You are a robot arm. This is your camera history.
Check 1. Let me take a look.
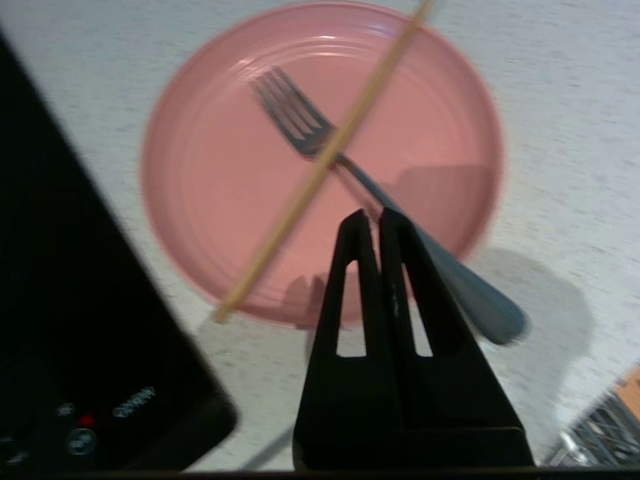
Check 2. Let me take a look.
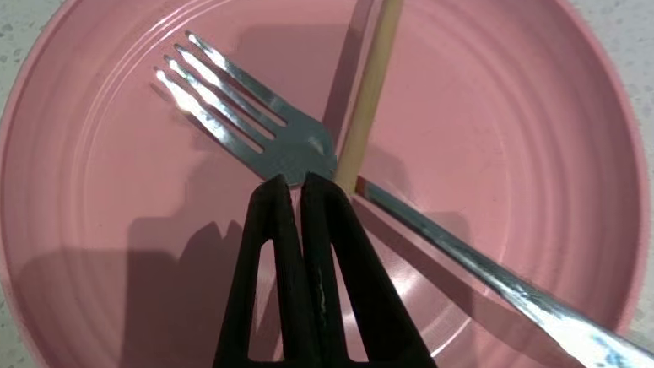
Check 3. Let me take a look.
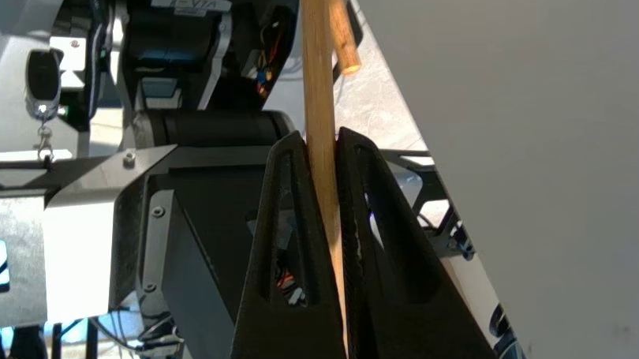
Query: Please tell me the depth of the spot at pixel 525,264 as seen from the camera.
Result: 16.0 cm
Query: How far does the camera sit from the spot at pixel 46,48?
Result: 60.3 cm
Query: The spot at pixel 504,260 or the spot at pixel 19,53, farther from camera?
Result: the spot at pixel 19,53
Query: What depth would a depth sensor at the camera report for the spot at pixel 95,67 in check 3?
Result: 71.0 cm
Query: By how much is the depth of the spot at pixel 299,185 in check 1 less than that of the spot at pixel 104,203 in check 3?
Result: 13.4 cm
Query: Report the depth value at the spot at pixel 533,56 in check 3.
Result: 16.6 cm
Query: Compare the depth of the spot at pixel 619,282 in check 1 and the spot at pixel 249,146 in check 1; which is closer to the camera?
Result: the spot at pixel 619,282 in check 1
